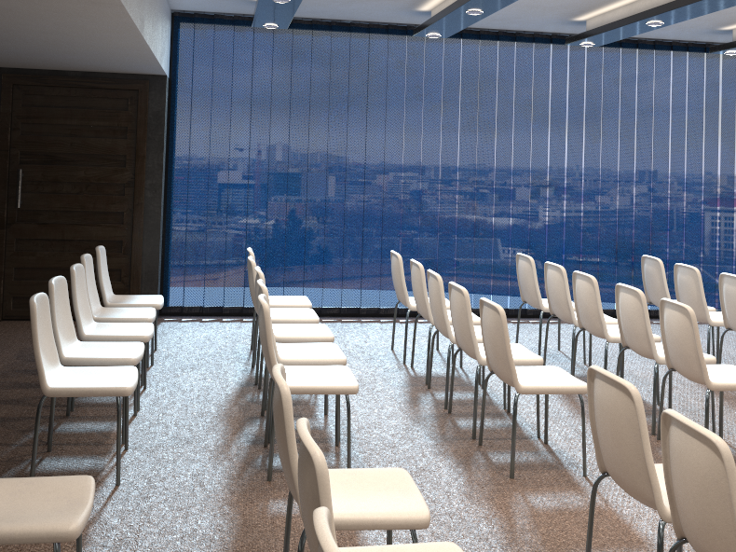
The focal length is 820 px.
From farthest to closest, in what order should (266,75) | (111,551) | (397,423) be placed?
(266,75)
(397,423)
(111,551)

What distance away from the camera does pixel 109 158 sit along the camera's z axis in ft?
26.1

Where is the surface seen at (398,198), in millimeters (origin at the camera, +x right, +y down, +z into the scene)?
(325, -832, 8760)

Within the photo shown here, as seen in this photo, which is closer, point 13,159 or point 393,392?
point 393,392

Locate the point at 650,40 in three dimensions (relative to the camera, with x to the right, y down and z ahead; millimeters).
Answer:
(3232, -2664, 9106)

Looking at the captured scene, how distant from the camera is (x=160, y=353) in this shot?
6.97 m

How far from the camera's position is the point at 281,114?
8.40 metres

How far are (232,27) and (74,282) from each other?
12.8 feet

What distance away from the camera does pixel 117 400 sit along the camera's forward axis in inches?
167

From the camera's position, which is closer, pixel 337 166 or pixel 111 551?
pixel 111 551

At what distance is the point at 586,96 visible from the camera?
894 cm

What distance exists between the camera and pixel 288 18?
7026 millimetres

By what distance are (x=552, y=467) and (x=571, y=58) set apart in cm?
546

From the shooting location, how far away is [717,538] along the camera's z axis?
2566 mm

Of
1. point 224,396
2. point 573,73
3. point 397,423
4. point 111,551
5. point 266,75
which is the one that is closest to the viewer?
point 111,551

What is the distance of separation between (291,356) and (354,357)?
210 cm

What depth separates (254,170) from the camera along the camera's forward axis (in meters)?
8.42

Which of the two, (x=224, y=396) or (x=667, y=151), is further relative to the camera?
(x=667, y=151)

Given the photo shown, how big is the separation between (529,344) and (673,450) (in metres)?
5.25

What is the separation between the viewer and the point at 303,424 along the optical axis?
241 cm

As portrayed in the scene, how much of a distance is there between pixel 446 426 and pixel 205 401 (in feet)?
5.34

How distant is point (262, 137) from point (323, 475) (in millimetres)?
6552

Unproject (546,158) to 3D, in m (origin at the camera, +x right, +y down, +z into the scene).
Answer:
(1.97, -1.29, 9.00)
